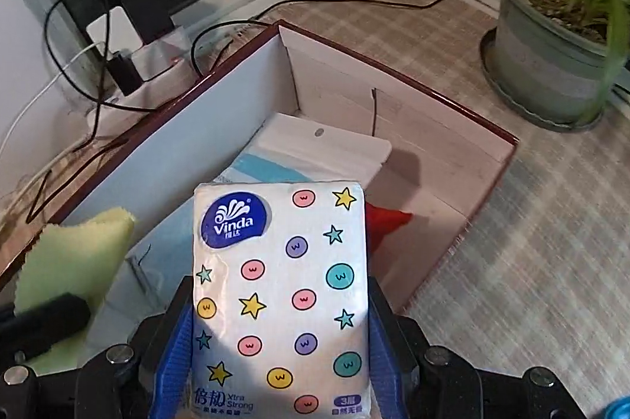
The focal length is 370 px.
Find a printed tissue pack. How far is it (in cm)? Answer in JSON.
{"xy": [281, 261], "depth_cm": 10.0}
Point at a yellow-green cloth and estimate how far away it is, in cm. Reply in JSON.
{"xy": [80, 259], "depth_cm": 13.5}
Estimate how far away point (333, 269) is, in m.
0.099
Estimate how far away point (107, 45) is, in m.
0.318
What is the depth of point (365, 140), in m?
0.236
